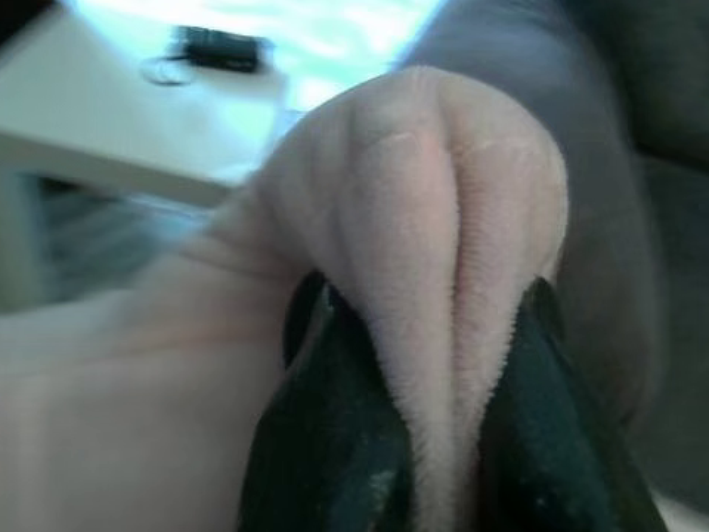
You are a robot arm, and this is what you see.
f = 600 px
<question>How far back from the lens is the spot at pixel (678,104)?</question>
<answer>77.6 cm</answer>
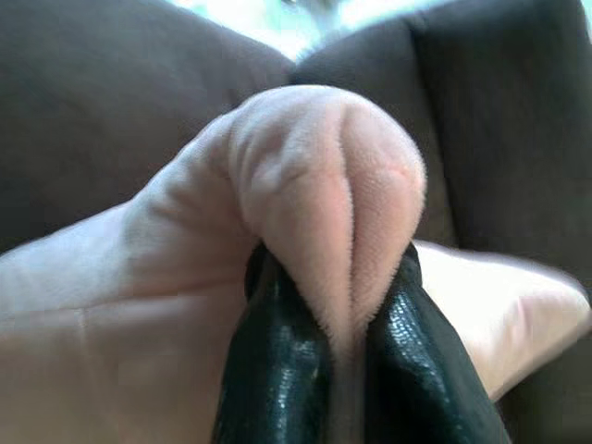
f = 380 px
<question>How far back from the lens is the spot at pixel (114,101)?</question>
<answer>26.1 cm</answer>
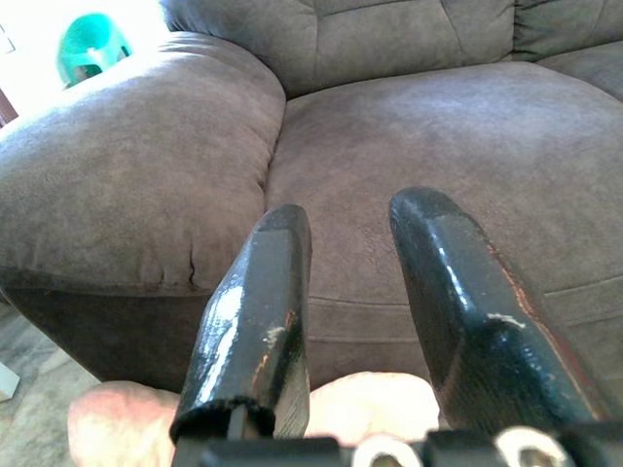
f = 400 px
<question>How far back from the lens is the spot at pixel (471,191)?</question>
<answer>40.8 cm</answer>
